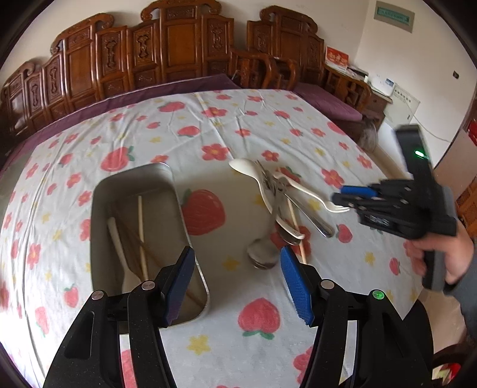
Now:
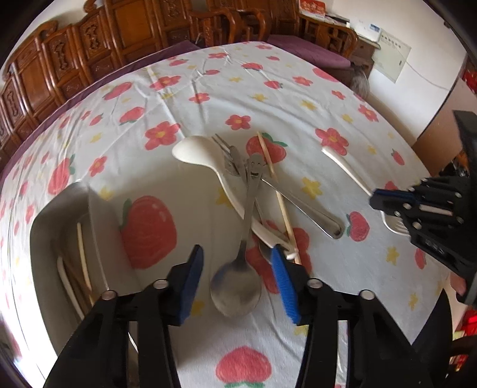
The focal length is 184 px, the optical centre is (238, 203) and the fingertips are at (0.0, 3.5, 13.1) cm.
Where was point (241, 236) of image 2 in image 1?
[268, 224]
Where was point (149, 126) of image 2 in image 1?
[204, 143]
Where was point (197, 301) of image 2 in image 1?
[233, 260]
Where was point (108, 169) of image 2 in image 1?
[170, 165]
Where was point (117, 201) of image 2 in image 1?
[179, 188]
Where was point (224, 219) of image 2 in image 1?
[258, 213]
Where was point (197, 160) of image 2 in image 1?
[248, 172]
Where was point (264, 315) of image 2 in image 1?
[278, 276]
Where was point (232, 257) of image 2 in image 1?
[261, 235]
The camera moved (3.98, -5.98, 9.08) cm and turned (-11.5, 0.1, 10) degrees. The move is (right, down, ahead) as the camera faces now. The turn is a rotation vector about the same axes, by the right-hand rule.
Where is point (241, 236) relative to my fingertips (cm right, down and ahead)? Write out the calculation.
Same point in image 1: (268, 224)
Lens distortion: small
Corrected for the turn = (268, 224) rotated by (11.5, -0.1, -10) degrees = (268, 182)
Shift in y = 182 - 236 = -54 px
Pixels from centre = 182 - 203 = -21 px
Depth = (focal length * move down - pixels from centre * move ahead) / shift = (184 * (-5.98) - (-21) * 9.08) / (-54) = (-1100.32 - (-190.68)) / (-54) = -909.64 / (-54) = 16.8 cm
Right of the camera = (x - centre x) * depth / focal length = (241 - 238) * 16.8 / 184 = 0.3 cm
Down from the camera = (y - centre y) * depth / focal length = (236 - 203) * 16.8 / 184 = 3.0 cm
From the fingertips = (right, down, depth) - fingertips = (0.3, 3.0, 16.8) - (0.0, 3.5, 13.1) = (0.3, -0.5, 3.7) cm
Between the fingers? no
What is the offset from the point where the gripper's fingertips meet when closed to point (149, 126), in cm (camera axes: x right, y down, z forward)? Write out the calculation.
Same point in image 1: (204, 143)
Lens distortion: too large to triangulate
Estimated depth ≈ 23.7 cm
Right of the camera ≈ -13.4 cm
Down from the camera ≈ -11.7 cm
From the fingertips = (right, down, depth) - fingertips = (-13.4, -11.7, 23.7) - (0.0, 3.5, 13.1) = (-13.4, -15.2, 10.6) cm
Between the fingers? no
